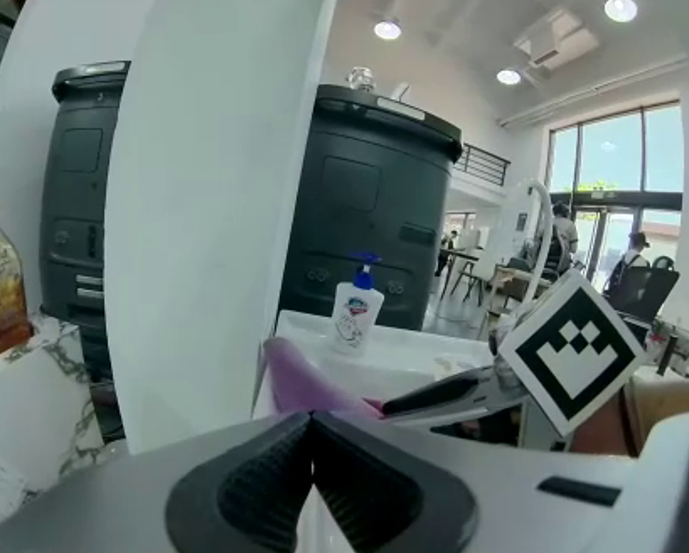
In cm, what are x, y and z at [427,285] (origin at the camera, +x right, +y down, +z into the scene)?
(25.5, 2.8, 78.1)

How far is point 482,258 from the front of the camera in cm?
34.1

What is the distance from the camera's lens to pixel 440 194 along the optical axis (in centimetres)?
72.3

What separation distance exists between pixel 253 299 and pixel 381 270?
0.493 metres

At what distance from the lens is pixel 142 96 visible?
0.634 feet

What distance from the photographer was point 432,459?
0.064 m

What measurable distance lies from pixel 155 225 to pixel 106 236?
7.2 cm

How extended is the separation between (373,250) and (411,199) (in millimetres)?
178

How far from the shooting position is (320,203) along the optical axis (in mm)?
638

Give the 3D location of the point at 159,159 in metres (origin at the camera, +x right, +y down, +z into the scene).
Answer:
(-0.192, -0.128, 0.213)

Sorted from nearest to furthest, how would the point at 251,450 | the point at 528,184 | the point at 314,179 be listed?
the point at 251,450
the point at 528,184
the point at 314,179

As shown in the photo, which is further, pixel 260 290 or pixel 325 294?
pixel 325 294

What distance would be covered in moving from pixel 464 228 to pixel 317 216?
6.078 meters

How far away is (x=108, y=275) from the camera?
229 mm

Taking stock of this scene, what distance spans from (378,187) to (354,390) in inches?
19.61

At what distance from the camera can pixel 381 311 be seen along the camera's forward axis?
737 mm

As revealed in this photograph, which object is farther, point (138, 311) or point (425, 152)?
point (425, 152)

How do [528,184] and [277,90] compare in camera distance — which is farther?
[528,184]

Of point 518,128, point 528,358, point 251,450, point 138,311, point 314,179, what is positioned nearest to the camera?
point 251,450

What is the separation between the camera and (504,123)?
5205mm

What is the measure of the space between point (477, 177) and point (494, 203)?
0.731 metres

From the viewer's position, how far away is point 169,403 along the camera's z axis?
0.906 feet

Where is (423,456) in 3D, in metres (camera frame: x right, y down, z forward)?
(0.025, 0.052, 0.065)
